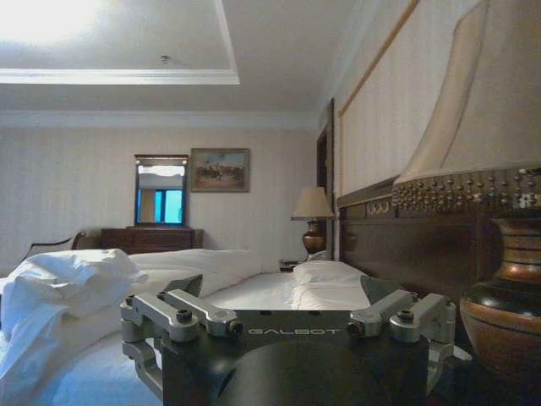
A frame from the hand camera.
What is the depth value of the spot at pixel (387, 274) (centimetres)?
165.9
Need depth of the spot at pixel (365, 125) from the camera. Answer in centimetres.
222.4
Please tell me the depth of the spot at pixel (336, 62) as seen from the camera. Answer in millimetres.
3048
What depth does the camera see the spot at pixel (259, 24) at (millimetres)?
2564
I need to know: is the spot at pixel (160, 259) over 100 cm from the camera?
Yep.
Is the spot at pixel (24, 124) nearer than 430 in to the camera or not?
Yep.
